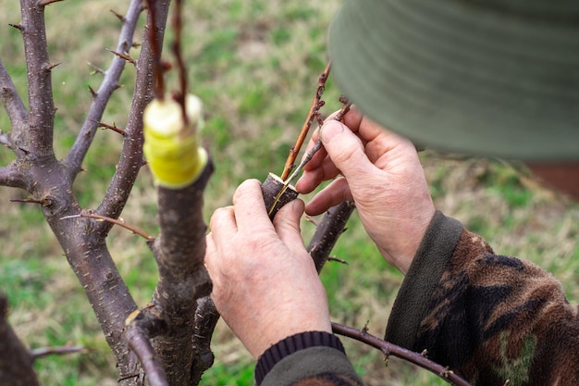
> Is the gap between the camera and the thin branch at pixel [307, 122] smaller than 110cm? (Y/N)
Y
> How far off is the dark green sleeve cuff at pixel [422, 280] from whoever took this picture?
76cm
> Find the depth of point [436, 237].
76cm
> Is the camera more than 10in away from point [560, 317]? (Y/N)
Y
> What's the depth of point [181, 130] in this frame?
52cm
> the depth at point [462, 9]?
52cm
